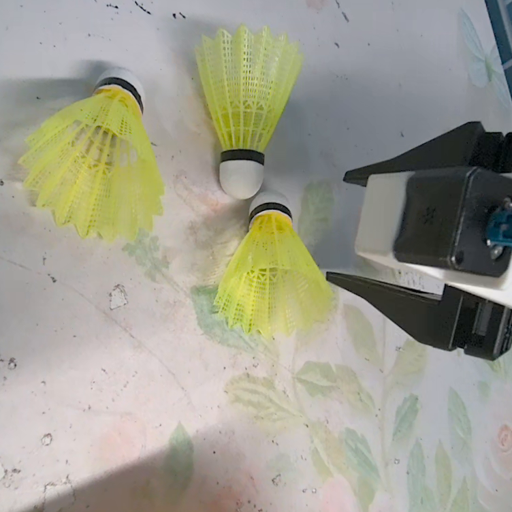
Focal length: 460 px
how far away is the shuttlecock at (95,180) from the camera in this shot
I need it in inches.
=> 8.8 inches
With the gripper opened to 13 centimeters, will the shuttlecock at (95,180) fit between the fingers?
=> yep
